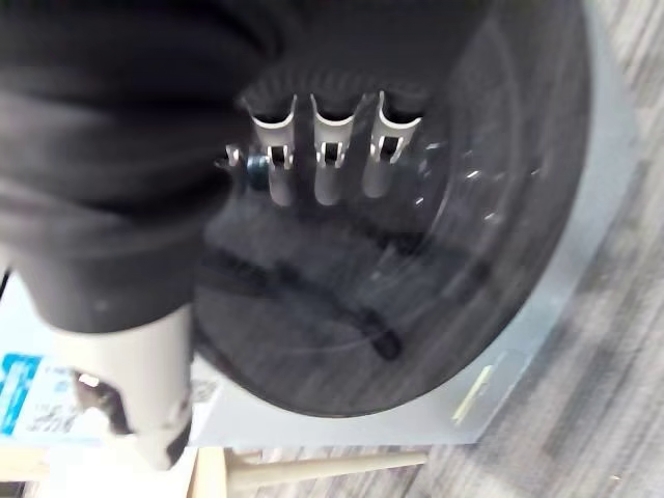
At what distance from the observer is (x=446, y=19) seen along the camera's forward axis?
0.223 ft

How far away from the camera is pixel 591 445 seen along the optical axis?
549mm

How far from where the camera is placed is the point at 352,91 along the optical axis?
0.081 metres

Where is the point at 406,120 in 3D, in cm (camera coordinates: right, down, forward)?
(3.0, -5.4, 12.0)

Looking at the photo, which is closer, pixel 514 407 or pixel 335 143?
pixel 335 143

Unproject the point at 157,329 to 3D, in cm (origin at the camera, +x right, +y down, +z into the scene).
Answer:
(-3.9, 1.4, 7.6)

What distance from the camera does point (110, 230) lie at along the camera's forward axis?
0.056 m

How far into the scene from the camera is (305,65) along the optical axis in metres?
0.068

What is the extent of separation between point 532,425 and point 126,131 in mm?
771

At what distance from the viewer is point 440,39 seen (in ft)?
0.235

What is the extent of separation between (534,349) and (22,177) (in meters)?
0.773

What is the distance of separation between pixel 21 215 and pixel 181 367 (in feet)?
0.169

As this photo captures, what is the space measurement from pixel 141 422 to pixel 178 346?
0.078ft

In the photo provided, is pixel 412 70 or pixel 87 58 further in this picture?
pixel 412 70

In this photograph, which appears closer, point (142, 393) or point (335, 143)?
point (142, 393)

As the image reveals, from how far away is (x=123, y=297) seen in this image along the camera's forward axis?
66 mm

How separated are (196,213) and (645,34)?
3.199 ft

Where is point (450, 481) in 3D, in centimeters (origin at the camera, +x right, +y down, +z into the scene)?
(26.4, 44.9, 68.3)

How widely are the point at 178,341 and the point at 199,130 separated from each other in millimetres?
53

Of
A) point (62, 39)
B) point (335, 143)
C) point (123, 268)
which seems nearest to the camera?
point (62, 39)

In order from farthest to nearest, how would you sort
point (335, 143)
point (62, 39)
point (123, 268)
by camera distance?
1. point (335, 143)
2. point (123, 268)
3. point (62, 39)

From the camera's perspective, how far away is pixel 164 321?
0.252 ft

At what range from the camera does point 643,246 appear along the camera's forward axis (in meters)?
0.571
